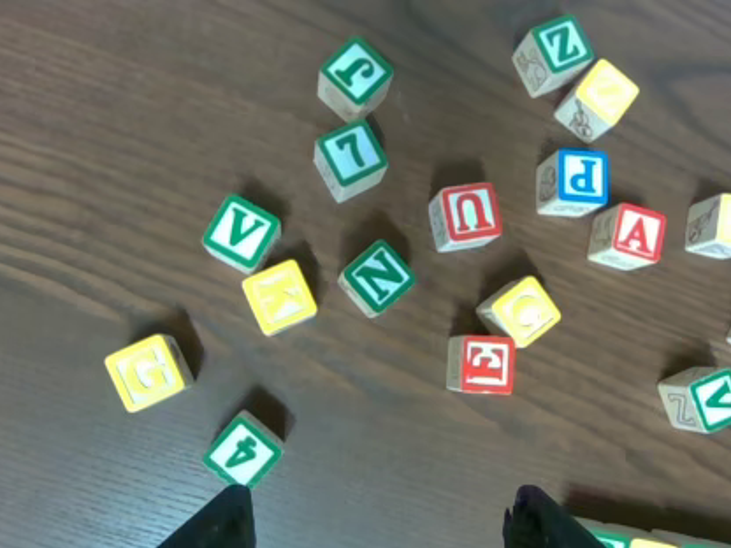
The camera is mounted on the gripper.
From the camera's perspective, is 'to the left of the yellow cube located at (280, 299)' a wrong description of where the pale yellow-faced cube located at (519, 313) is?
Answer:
Yes.
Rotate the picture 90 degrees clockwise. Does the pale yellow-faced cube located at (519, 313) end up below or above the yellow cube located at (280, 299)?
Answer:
Below.
